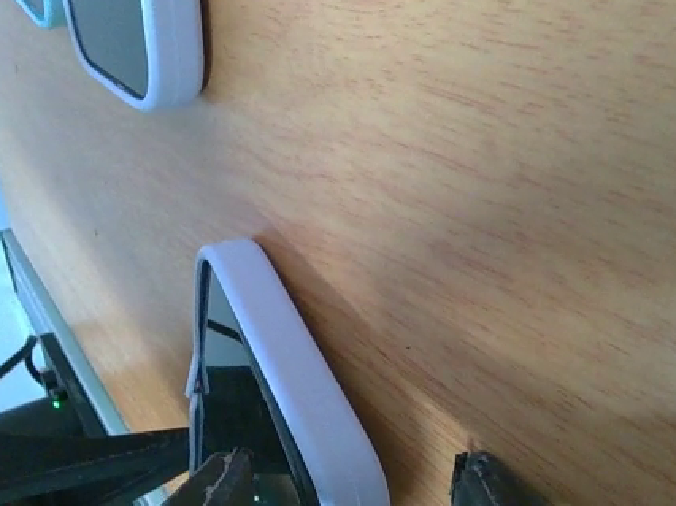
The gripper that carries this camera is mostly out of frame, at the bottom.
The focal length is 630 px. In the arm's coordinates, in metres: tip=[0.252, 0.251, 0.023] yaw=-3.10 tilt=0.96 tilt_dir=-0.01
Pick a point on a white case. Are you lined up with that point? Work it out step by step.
White case: pixel (345, 470)
Where the gripper would land if it went straight down: (432, 445)
Error right in the picture ~ -0.005 m
Error up in the picture ~ -0.003 m
Picture right, in the arm's axes = (cos(yaw), sin(yaw)) = (cos(-3.10), sin(-3.10)) = (-0.999, -0.042)
Picture up, in the arm's axes = (-sin(yaw), cos(yaw)) = (0.042, -0.999)
Move = error right * picture right + error up * picture up = -0.005 * (-0.999, -0.042) + (-0.003) * (0.042, -0.999) = (0.005, 0.003) m
New position = tip + move = (0.252, 0.251) + (0.005, 0.003) = (0.257, 0.254) m
Distance to move = sqrt(0.005**2 + 0.003**2) = 0.006 m
Lined up (within 0.02 m)? 0.006 < 0.02, so yes
